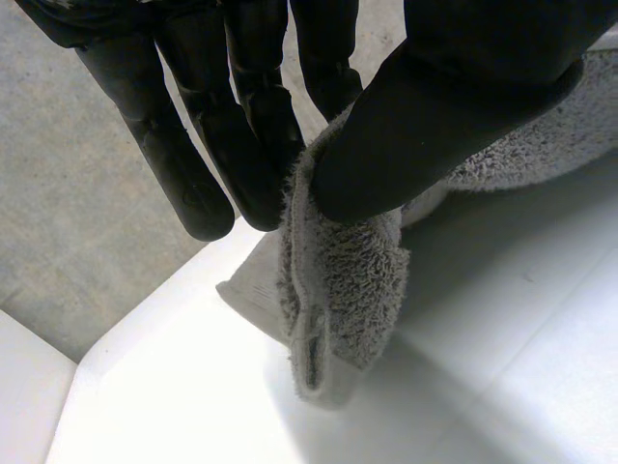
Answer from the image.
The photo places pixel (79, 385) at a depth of 53 centimetres.
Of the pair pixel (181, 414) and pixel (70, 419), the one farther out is pixel (70, 419).
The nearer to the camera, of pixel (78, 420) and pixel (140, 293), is pixel (78, 420).
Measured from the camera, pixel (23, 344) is 53 centimetres away.
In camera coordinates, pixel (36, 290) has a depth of 58 centimetres.
